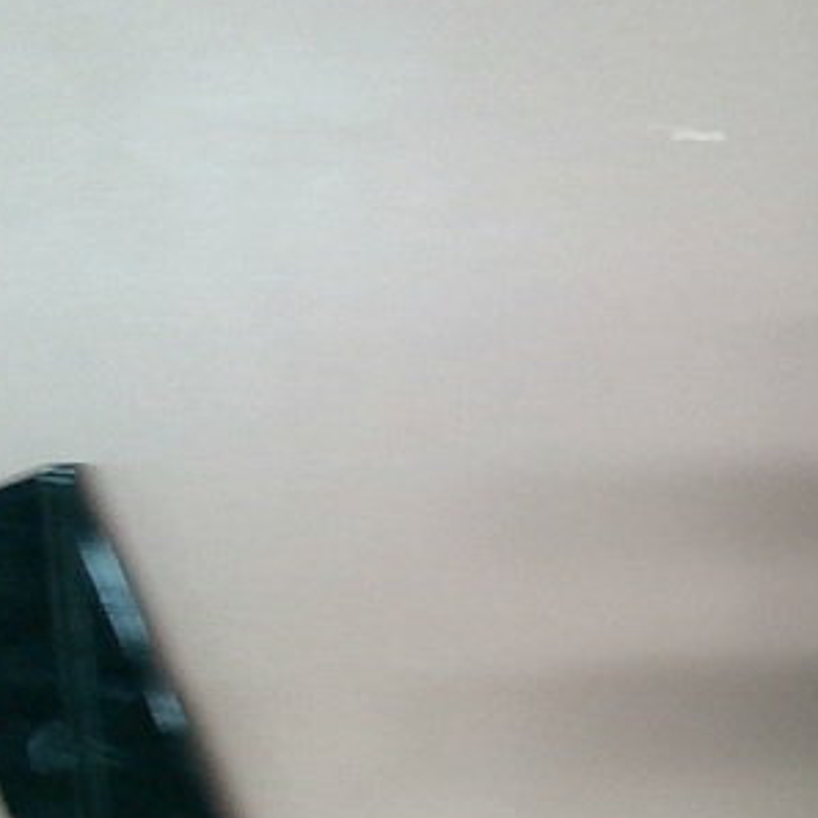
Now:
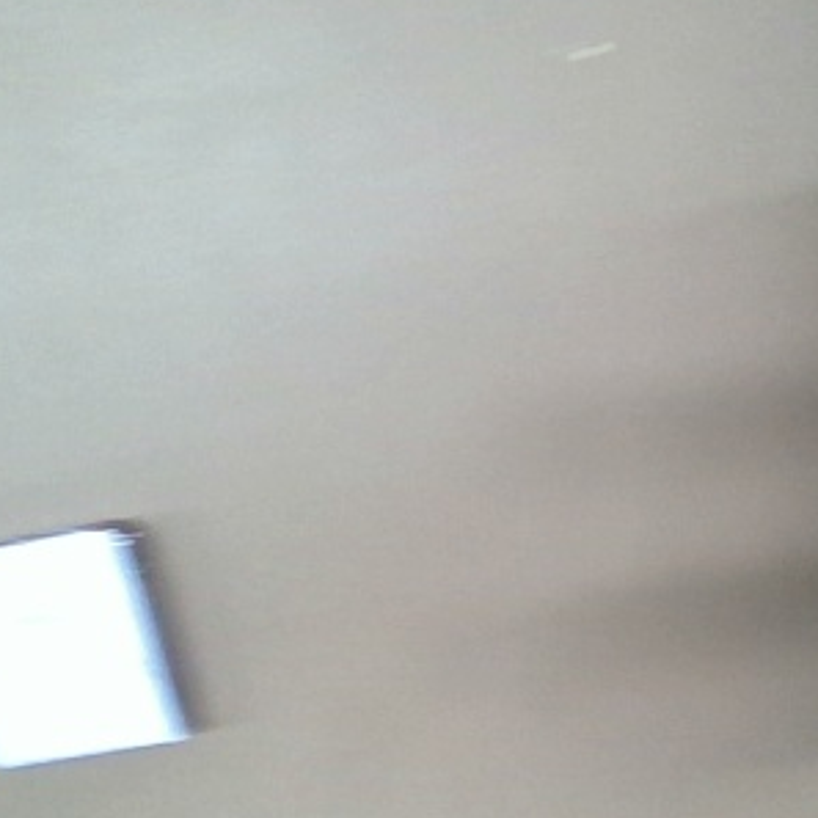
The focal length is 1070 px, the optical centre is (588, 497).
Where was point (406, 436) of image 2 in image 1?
[443, 498]
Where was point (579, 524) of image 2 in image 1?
[611, 622]
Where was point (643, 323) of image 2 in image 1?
[715, 421]
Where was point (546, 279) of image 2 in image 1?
[621, 358]
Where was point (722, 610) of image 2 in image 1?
[747, 738]
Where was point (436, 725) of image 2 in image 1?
[419, 811]
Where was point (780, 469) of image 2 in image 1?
out of view
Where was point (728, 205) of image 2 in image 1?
out of view
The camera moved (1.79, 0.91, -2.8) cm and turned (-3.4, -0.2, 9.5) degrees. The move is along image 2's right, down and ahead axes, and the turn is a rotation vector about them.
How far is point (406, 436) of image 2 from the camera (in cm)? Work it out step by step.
Same point in image 1: (443, 498)
Lens distortion: small
Corrected for the turn = (443, 498) rotated by (3.4, 0.2, -9.5) degrees = (444, 458)
Disparity in x = 444 - 406 = 38 px
Pixels from centre = 444 - 588 = -144 px
Depth = (focal length * move right - pixels from centre * move ahead) / disparity = (1070 * 1.79 - (-144) * (-2.8)) / 38 = (1915.3 - 403.2) / 38 = 1512.1 / 38 = 39.8 cm
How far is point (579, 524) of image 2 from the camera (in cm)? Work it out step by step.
Same point in image 1: (611, 622)
Lens distortion: small
Corrected for the turn = (611, 622) rotated by (3.4, 0.2, -9.5) degrees = (630, 553)
Disparity in x = 630 - 579 = 51 px
Pixels from centre = 630 - 588 = 42 px
Depth = (focal length * move right - pixels from centre * move ahead) / disparity = (1070 * 1.79 - 42 * (-2.8)) / 51 = (1915.3 - (-117.6)) / 51 = 2032.9 / 51 = 39.9 cm
